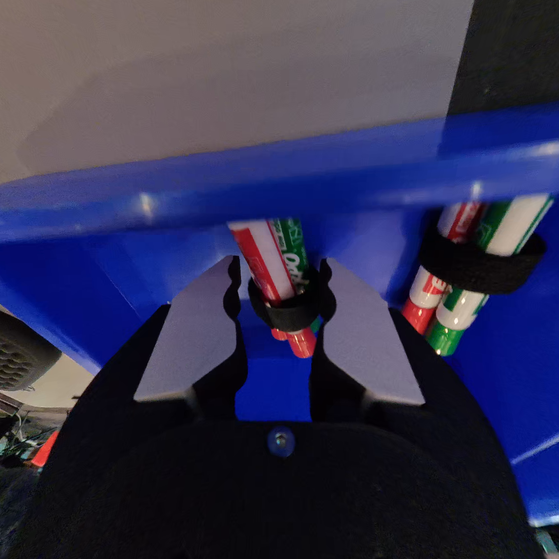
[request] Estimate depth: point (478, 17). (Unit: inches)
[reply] 3.2 in
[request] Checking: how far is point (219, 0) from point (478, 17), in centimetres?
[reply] 9.2 cm
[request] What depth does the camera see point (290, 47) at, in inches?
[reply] 3.6 in
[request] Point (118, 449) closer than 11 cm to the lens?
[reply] Yes
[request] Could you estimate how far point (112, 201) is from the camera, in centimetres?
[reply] 6.1 cm
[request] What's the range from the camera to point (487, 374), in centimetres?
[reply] 15.3 cm
